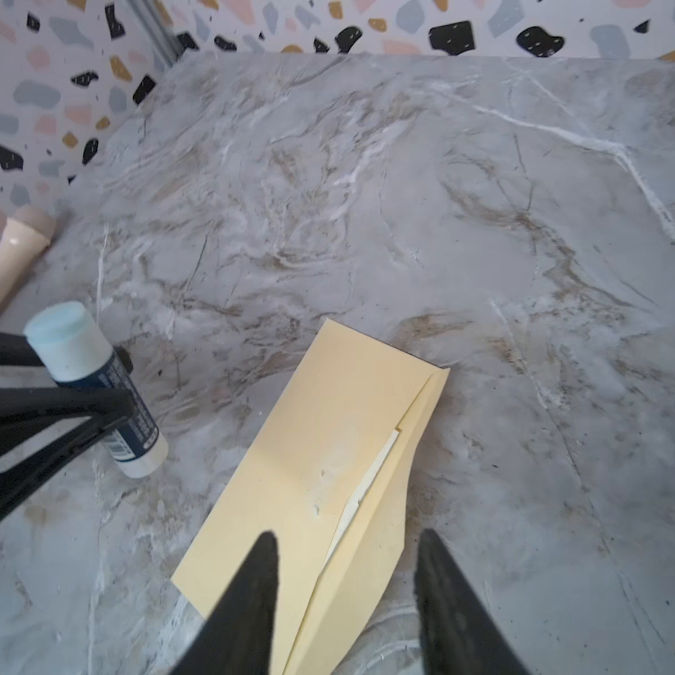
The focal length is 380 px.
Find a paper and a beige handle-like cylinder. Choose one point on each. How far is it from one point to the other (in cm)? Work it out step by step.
Paper: at (361, 390), depth ≈ 29.6 cm
Beige handle-like cylinder: at (24, 242), depth ≈ 49.4 cm
Gap across the image ≈ 45.9 cm
Depth gap = 49.4 - 29.6 = 19.8 cm
Distance = sqrt(gap across the image^2 + depth gap^2) = sqrt(45.9^2 + 19.8^2) = 50.0 cm
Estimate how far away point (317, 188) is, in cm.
41.5
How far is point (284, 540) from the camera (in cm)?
26.3
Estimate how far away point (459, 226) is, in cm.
33.7
